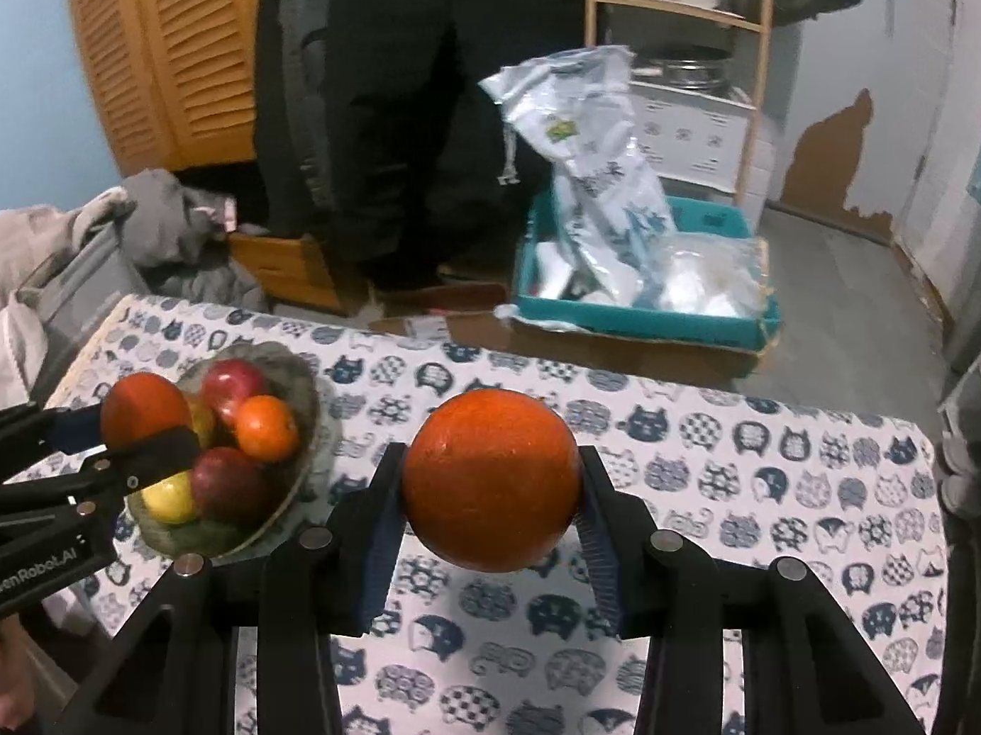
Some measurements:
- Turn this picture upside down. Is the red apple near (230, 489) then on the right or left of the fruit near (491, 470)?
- Right
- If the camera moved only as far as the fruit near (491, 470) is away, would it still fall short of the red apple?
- Yes
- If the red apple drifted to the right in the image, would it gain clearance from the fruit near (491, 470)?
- No
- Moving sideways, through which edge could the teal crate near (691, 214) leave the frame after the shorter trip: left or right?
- Right
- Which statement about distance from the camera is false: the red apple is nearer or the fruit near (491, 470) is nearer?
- The red apple is nearer
